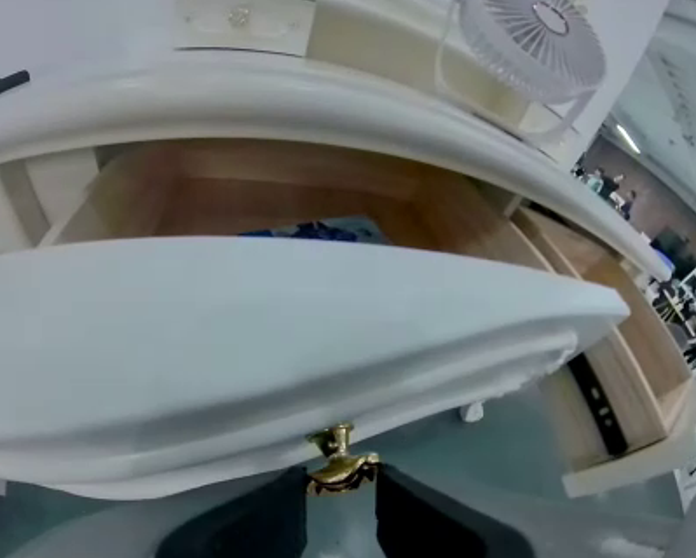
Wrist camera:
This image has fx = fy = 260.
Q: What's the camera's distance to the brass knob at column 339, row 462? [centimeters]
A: 8.6
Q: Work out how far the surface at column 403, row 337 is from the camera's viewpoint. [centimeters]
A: 7.8
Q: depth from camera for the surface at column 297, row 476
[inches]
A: 2.9
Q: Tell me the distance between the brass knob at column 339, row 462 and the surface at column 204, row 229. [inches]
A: 8.4
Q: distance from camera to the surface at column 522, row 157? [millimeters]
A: 161
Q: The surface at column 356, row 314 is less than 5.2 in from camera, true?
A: yes
